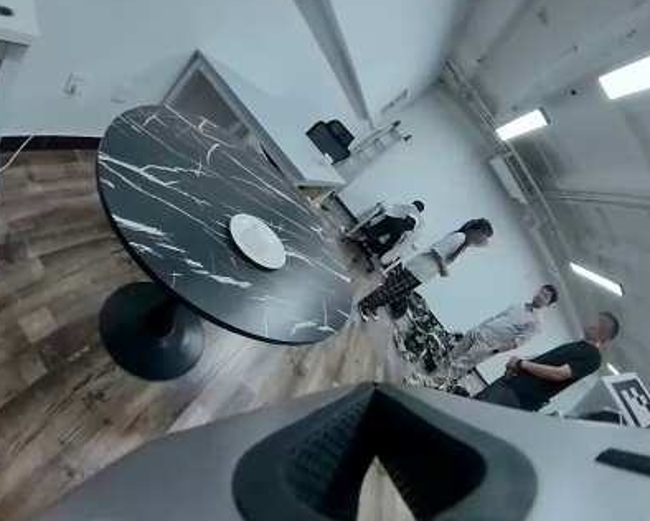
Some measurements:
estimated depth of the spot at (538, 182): 327 cm.
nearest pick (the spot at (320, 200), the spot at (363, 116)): The spot at (320, 200).
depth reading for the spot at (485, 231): 218 cm.
